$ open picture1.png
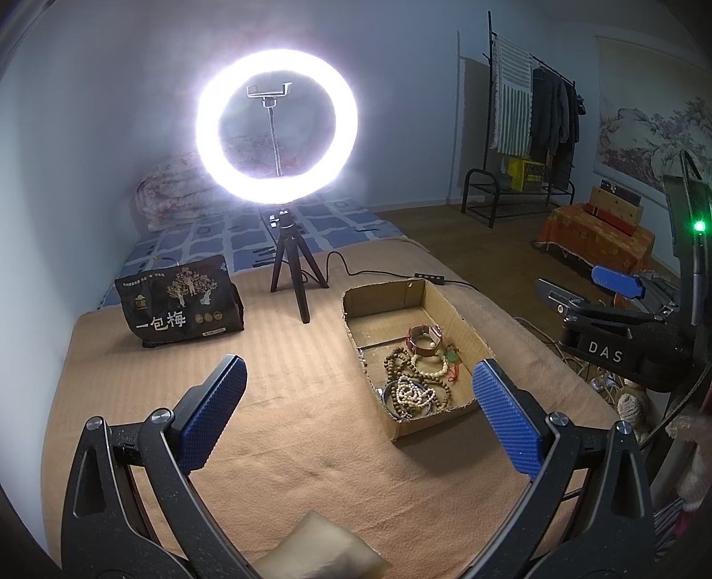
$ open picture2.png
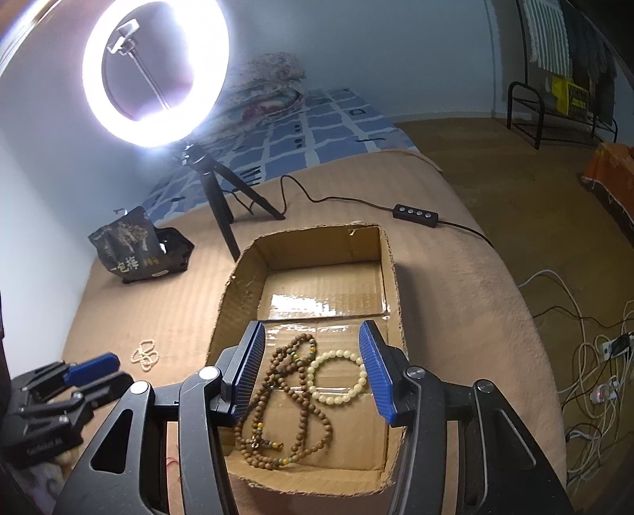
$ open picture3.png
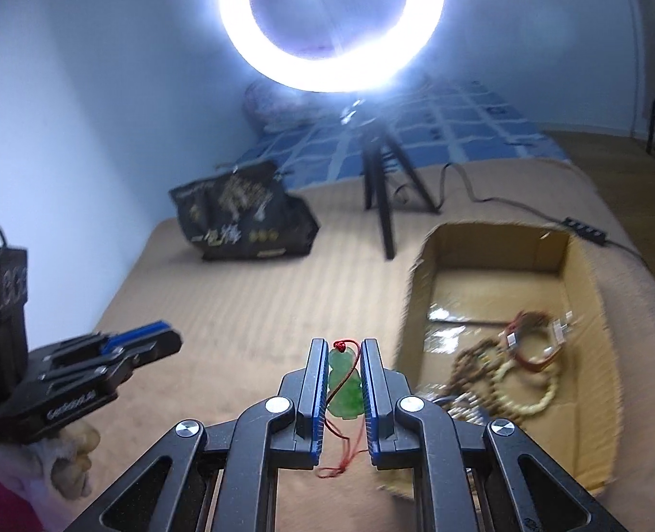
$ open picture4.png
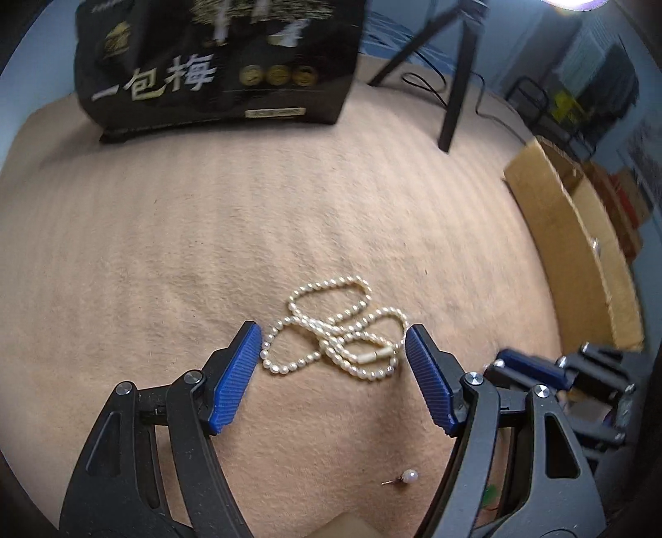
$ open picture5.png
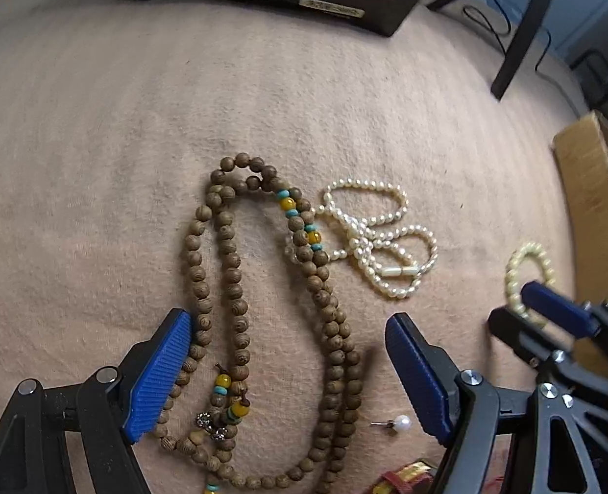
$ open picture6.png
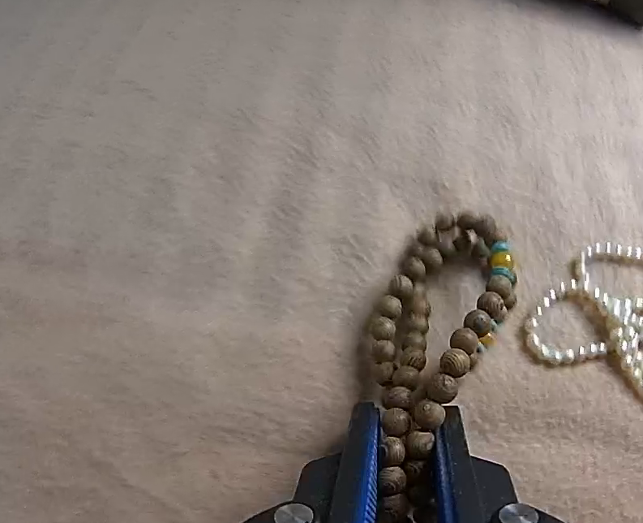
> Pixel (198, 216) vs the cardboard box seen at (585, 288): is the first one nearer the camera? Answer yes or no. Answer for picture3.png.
no
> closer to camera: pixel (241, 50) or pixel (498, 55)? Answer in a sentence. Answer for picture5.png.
Pixel (241, 50) is closest.
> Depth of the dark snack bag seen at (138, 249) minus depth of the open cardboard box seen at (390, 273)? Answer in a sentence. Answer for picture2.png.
The dark snack bag seen at (138, 249) is 158 millimetres farther back.
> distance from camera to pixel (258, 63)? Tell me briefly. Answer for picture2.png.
Looks like 731 millimetres.
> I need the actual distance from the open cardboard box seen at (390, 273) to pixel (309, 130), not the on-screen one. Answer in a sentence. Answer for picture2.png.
My estimate is 700 millimetres.
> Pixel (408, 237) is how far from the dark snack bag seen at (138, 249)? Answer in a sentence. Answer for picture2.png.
The distance is about 475 millimetres.
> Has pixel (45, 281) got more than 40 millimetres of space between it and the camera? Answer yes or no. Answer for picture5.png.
yes
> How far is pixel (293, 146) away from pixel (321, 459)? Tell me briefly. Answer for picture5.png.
approx 144 millimetres
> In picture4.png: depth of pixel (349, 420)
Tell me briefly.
107 millimetres or so.
